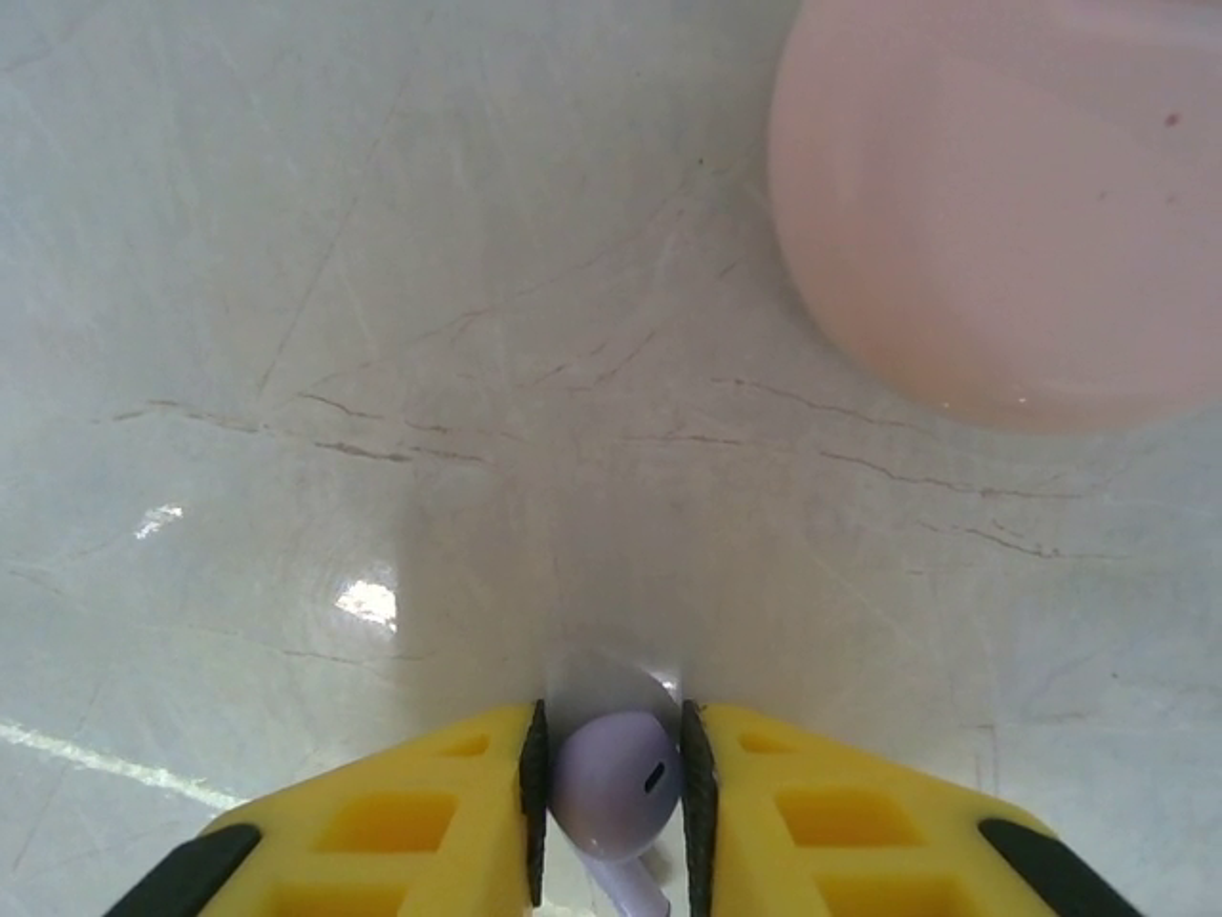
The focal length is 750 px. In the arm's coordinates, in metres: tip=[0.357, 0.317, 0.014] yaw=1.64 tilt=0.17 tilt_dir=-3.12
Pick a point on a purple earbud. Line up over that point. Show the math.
Purple earbud: at (615, 772)
Where the gripper would land: (614, 744)
Offset right in the picture ≈ 0.000 m
Offset up in the picture ≈ 0.002 m
Picture right, in the arm's axes = (cos(yaw), sin(yaw)) = (cos(1.64), sin(1.64)) = (-0.069, 0.998)
Picture up, in the arm's axes = (-sin(yaw), cos(yaw)) = (-0.998, -0.069)
Move = offset right × picture right + offset up × picture up = 0.000 × (-0.069, 0.998) + 0.002 × (-0.998, -0.069) = (-0.002, 0.000) m
Target = tip + move = (0.357, 0.317) + (-0.002, 0.000) = (0.355, 0.317) m
Length of the move = √((-0.002)² + 0.000²) = 0.002 m
Already lined up (within 0.02 m)? 0.002 < 0.02, so yes
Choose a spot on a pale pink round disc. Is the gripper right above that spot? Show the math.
Pale pink round disc: at (1011, 191)
Where the gripper would land: (614, 744)
Offset right in the picture ≈ 0.029 m
Offset up in the picture ≈ 0.063 m
Picture right, in the arm's axes = (cos(yaw), sin(yaw)) = (cos(1.64), sin(1.64)) = (-0.069, 0.998)
Picture up, in the arm's axes = (-sin(yaw), cos(yaw)) = (-0.998, -0.069)
Move = offset right × picture right + offset up × picture up = 0.029 × (-0.069, 0.998) + 0.063 × (-0.998, -0.069) = (-0.065, 0.025) m
Target = tip + move = (0.357, 0.317) + (-0.065, 0.025) = (0.292, 0.342) m
Length of the move = √((-0.065)² + 0.025²) = 0.070 m
Lined up (within 0.02 m)? 0.070 ≥ 0.02, so no
